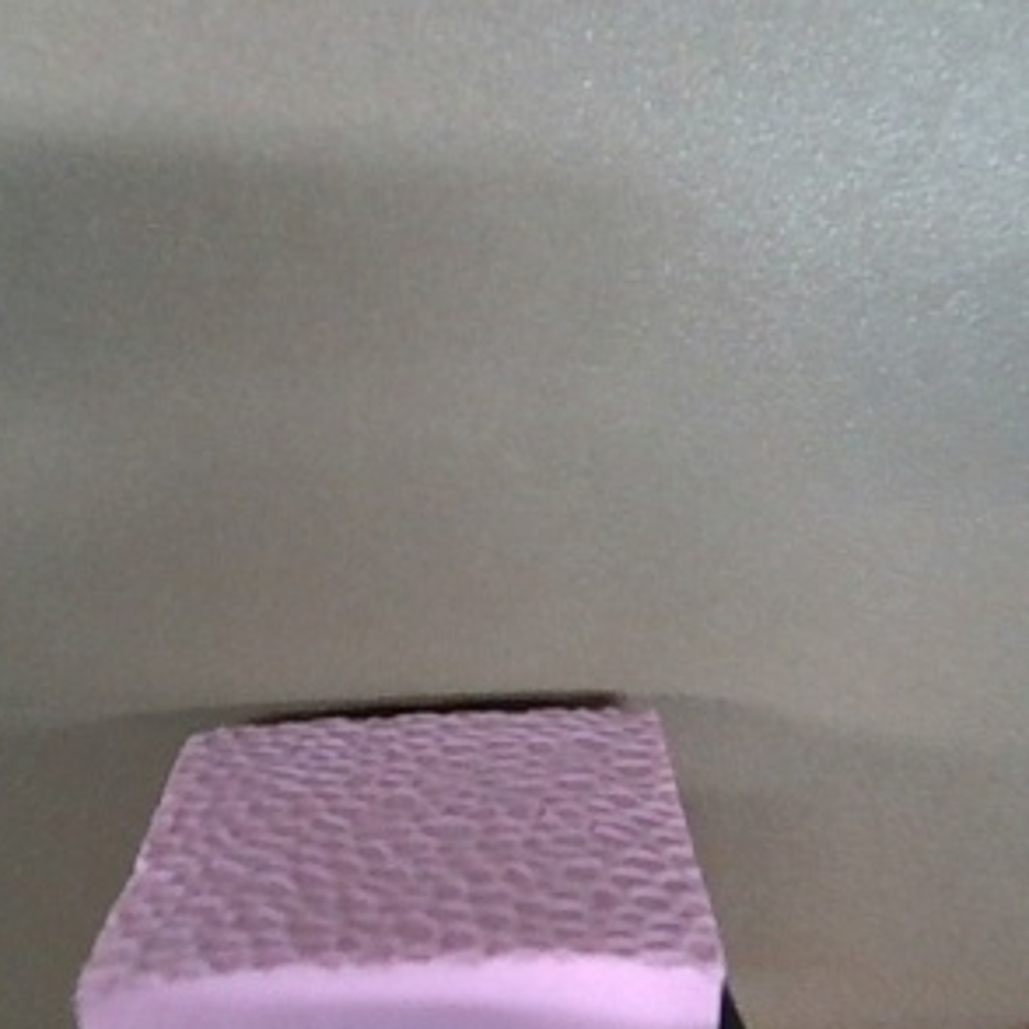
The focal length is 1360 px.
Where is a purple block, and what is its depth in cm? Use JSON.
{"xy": [397, 999], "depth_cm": 11.7}
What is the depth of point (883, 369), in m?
0.176
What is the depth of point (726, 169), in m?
0.169
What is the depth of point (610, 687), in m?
0.183
